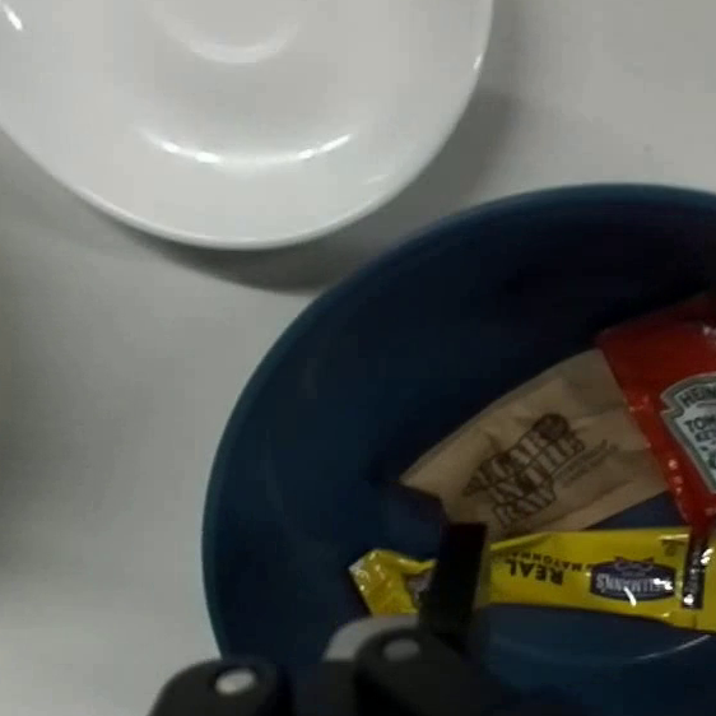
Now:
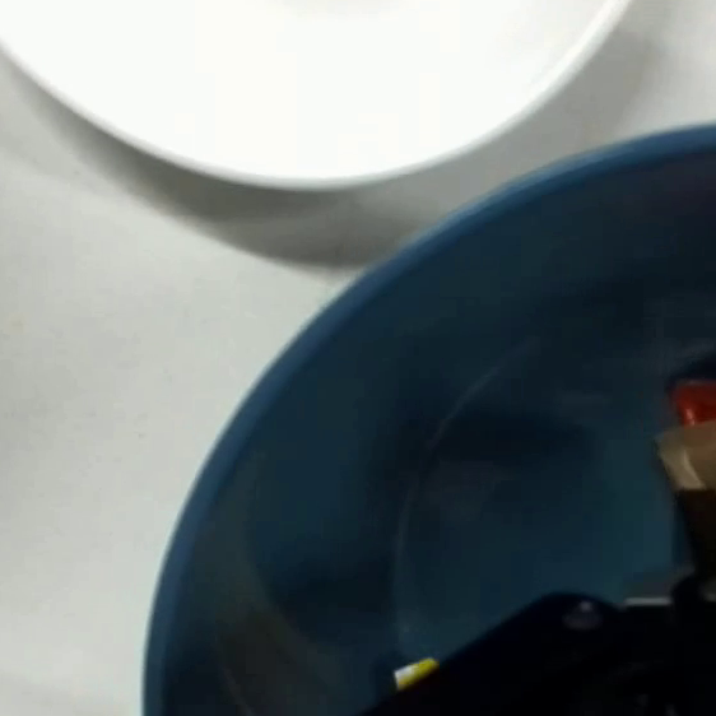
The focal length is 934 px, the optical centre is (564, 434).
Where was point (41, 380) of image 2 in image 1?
[125, 394]
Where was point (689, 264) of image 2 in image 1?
[535, 269]
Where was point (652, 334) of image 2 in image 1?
[536, 314]
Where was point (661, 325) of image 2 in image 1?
[541, 307]
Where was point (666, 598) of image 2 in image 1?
on the gripper
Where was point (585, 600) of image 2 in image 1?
on the gripper
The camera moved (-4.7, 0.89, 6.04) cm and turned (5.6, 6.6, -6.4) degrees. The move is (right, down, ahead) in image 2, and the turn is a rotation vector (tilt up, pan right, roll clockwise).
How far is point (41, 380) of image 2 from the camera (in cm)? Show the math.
In image 1: (125, 394)
Lens distortion: small
Without the rotation = (125, 394) rotated by (-5.6, -6.6, 6.4) degrees = (-11, 428)
Disparity in x = -11 - 41 = -52 px
Pixels from centre = -11 - 564 = -575 px
Depth = (focal length × move right - pixels from centre × move ahead) / disparity = (934 × (-4.7) - (-575) × 6.04) / (-52) = (-4389.8 - (-3473)) / (-52) = -916.8 / (-52) = 17.6 cm
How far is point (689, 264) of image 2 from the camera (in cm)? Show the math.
In image 1: (535, 269)
Lens distortion: small
Without the rotation = (535, 269) rotated by (-5.6, -6.6, 6.4) degrees = (441, 352)
Disparity in x = 441 - 689 = -248 px
Pixels from centre = 441 - 564 = -123 px
Depth = (focal length × move right - pixels from centre × move ahead) / disparity = (934 × (-4.7) - (-123) × 6.04) / (-248) = (-4389.8 - (-742.92)) / (-248) = -3646.88 / (-248) = 14.7 cm
